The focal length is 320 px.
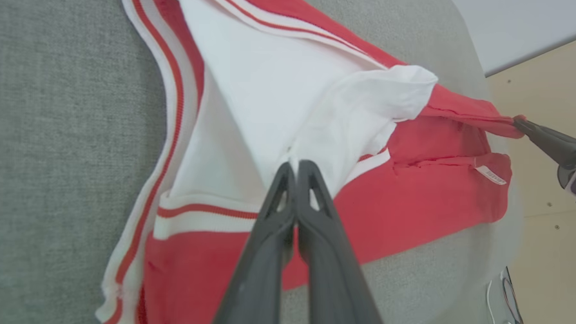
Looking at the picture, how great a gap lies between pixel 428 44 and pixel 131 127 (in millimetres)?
427

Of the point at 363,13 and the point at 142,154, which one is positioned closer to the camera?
the point at 142,154

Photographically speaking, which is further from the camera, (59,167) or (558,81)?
(558,81)

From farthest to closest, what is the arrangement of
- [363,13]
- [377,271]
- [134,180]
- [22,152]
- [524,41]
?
[524,41] > [363,13] > [377,271] > [134,180] > [22,152]

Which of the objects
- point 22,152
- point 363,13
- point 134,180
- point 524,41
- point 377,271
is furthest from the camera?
point 524,41

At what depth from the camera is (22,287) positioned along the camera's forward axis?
0.375ft

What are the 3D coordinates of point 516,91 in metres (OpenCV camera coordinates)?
(0.874, -0.272, 1.172)

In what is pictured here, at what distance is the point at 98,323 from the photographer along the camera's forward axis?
129 mm

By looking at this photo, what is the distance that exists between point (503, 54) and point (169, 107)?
4.322ft

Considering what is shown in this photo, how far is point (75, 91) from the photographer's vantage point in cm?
13.6

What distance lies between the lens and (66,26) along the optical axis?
0.454 feet

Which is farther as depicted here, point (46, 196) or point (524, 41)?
point (524, 41)

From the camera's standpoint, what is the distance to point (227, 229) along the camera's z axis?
15.9 cm

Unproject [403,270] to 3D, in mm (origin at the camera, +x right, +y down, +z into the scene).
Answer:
(106, 99, 285)

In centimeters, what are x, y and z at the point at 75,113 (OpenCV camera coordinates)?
(-9.1, -2.1, 13.4)

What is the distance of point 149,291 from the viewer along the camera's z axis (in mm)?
132

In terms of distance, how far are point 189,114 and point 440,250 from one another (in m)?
0.306

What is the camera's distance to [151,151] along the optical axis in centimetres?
15.3

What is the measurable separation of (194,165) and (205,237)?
3.5cm

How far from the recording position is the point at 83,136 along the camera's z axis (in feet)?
0.443

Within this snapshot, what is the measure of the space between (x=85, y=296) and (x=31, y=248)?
2.8cm

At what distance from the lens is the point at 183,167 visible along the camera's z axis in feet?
0.491

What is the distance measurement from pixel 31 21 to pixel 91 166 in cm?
6.6
